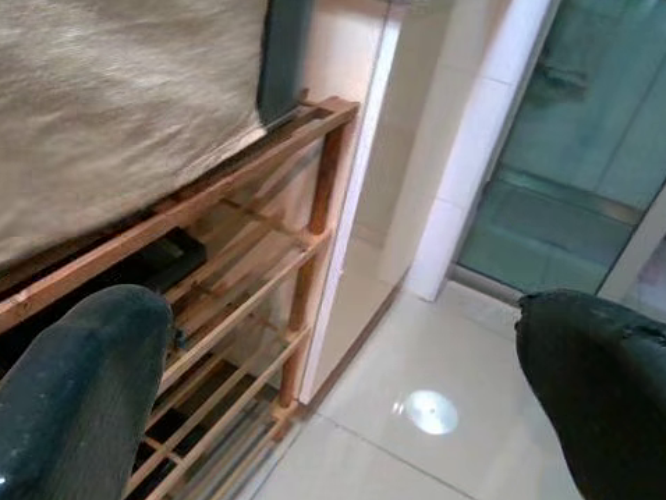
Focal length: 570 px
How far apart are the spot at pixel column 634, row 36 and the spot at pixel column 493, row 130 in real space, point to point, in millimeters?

Just about 311 millimeters.

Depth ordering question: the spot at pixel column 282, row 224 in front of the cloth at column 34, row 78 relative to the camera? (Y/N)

N.

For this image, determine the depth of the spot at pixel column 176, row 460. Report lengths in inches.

26.7 inches or so.

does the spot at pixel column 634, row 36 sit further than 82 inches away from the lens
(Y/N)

N.

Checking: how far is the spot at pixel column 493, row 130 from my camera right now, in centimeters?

109.5 centimeters from the camera.

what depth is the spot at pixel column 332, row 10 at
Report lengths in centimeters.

Approximately 62.1 centimeters.

